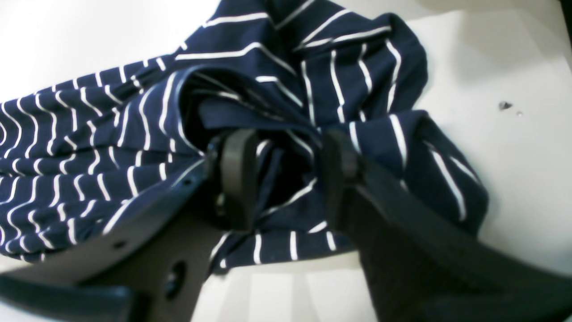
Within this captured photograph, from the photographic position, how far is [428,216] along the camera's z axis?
6.4 centimetres

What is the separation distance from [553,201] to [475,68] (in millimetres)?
118

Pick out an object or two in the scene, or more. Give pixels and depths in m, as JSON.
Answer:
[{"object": "t-shirt", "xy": [112, 134], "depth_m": 0.230}]

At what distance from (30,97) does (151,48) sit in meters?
0.135

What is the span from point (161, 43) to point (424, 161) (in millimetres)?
273

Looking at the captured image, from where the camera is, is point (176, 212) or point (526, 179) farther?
point (526, 179)

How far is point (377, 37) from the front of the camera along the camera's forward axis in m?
0.216

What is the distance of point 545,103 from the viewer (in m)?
0.194

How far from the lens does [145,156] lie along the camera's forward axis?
0.220m

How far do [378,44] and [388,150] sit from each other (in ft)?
0.367

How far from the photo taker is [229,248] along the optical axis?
0.189m

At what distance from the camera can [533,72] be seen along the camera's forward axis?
0.201 m

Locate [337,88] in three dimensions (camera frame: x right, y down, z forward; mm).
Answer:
(44, -63, 214)

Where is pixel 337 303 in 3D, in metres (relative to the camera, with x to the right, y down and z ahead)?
(0.036, 0.102, 0.176)

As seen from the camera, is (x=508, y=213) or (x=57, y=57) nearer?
(x=508, y=213)

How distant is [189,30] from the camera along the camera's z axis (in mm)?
256

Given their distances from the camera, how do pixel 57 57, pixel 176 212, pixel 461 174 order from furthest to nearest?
pixel 57 57 → pixel 461 174 → pixel 176 212

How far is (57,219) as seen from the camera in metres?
0.209
